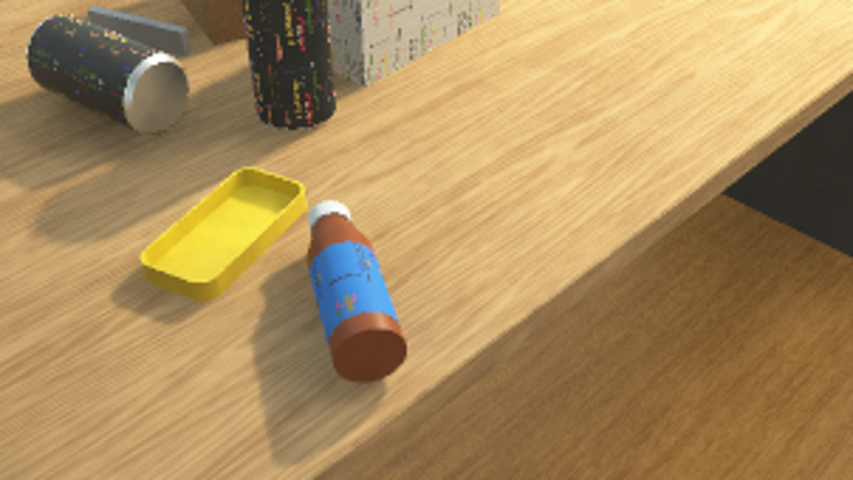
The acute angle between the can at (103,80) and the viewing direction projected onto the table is 54 degrees.
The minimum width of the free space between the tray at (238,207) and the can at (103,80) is 10.0 cm.
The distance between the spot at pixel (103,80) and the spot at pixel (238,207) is 15.6 cm.
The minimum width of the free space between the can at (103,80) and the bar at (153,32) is 5.6 cm.
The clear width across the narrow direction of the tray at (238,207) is 5.6 cm.
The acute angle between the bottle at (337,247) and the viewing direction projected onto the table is 14 degrees.
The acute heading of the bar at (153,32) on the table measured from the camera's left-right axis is 24 degrees.
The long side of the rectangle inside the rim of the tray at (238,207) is 12.3 cm.
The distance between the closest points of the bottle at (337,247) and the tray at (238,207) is 2.6 cm.
